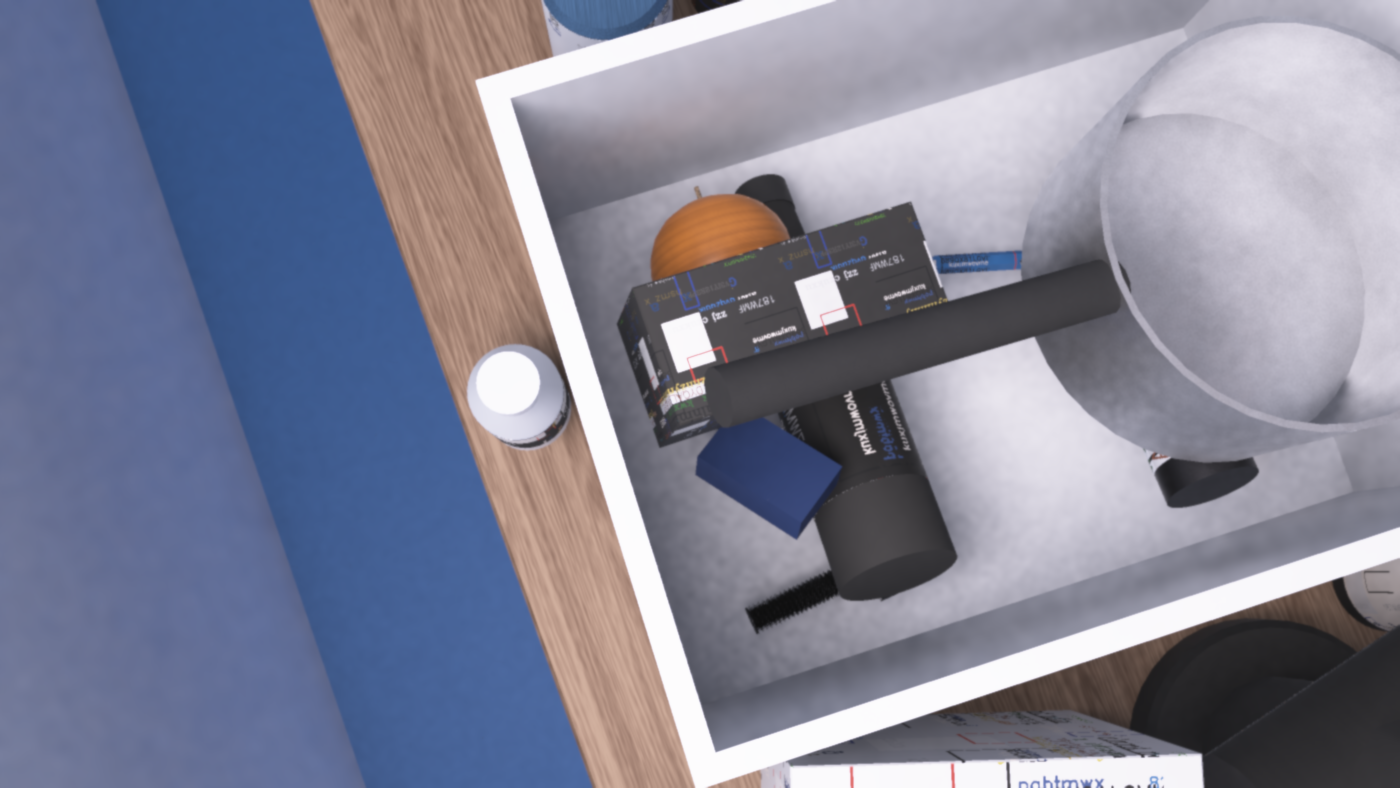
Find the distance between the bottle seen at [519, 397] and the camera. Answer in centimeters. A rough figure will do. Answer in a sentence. The bottle seen at [519, 397] sits about 72 centimeters away.
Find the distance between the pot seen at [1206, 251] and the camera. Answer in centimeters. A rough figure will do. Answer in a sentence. The pot seen at [1206, 251] sits about 68 centimeters away.
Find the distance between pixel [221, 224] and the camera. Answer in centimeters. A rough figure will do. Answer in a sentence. Pixel [221, 224] sits about 171 centimeters away.
